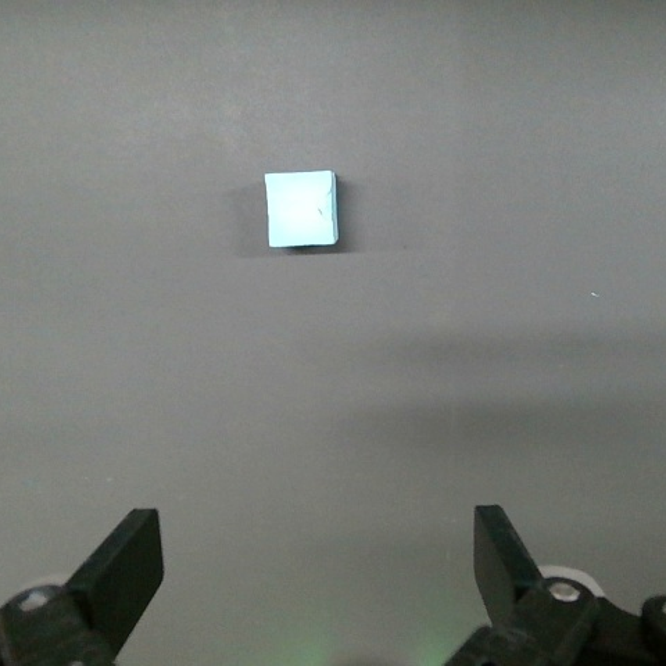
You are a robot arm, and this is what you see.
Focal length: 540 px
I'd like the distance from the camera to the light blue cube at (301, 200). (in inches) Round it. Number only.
18

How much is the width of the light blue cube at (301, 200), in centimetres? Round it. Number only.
6

